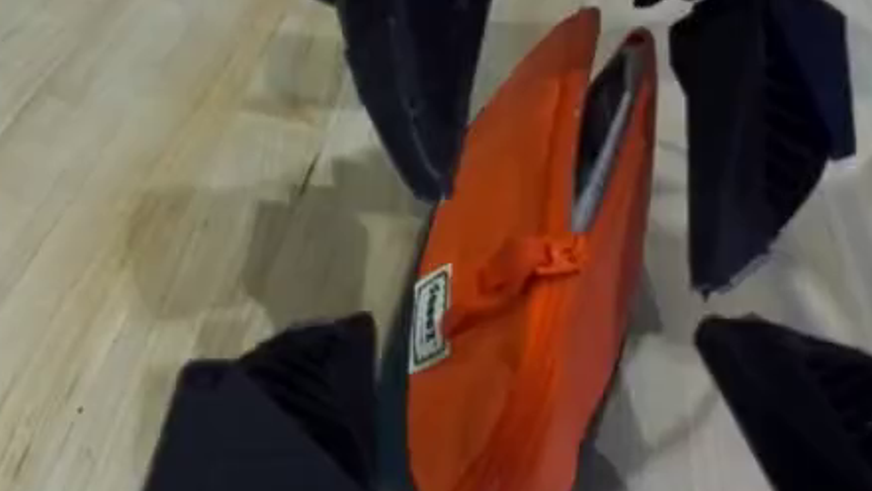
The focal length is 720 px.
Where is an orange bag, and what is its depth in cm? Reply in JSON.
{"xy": [528, 272], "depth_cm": 20.1}
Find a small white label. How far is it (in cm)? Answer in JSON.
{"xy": [432, 294], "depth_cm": 25.1}
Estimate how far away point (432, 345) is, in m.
0.239
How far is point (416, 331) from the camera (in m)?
0.251
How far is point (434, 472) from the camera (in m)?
0.226
